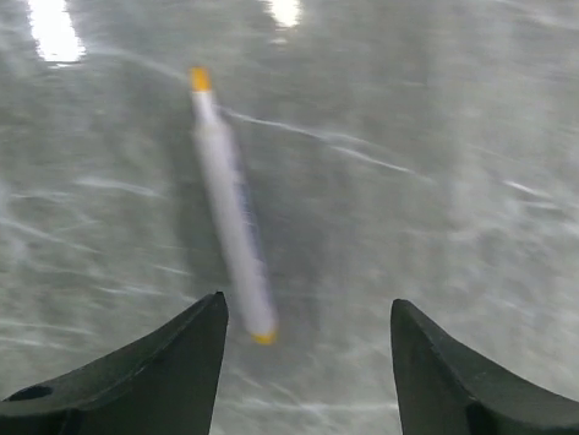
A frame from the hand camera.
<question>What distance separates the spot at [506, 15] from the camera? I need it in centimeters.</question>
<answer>about 17.8 cm</answer>
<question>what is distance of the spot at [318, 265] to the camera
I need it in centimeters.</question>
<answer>about 20.5 cm</answer>
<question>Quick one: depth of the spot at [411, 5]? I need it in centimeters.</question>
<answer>about 17.1 cm</answer>
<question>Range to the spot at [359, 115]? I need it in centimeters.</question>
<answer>about 18.3 cm</answer>
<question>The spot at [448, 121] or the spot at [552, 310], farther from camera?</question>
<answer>the spot at [552, 310]</answer>
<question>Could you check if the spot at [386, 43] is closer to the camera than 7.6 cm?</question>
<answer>no</answer>
